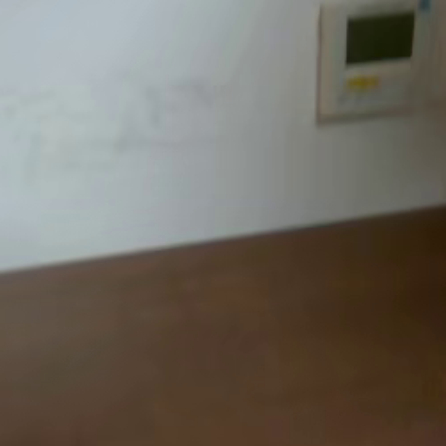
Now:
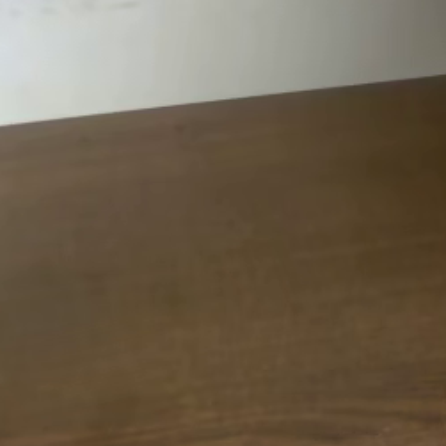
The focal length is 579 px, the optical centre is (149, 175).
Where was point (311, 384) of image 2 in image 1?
out of view
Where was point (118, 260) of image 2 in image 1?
[99, 424]
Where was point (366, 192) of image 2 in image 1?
[325, 345]
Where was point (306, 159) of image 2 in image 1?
[271, 308]
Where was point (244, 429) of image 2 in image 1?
out of view
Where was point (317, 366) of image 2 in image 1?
out of view
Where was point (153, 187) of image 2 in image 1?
[131, 342]
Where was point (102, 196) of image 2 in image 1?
[84, 353]
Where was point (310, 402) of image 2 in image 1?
out of view
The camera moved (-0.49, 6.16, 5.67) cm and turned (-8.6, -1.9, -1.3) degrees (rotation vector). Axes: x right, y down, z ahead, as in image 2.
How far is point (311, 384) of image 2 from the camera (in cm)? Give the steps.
Match in image 1: out of view, so can't triangulate
Depth by eye ≈ 29.7 cm
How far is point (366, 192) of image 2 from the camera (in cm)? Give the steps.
Match in image 1: (325, 345)
Lens distortion: small
With the camera's turn undone = (325, 345) rotated by (8.6, 1.9, 1.3) degrees = (337, 259)
Parallax in y = 259 − 192 = 67 px
Pixels from centre = 259 − 175 = 84 px
Depth = (focal length × move down − pixels from centre × move ahead) ÷ parallax = (579 × 6.16 − 84 × 5.67) ÷ 67 = (3566.64 − 476.28) ÷ 67 = 3090.36 ÷ 67 = 46.1 cm
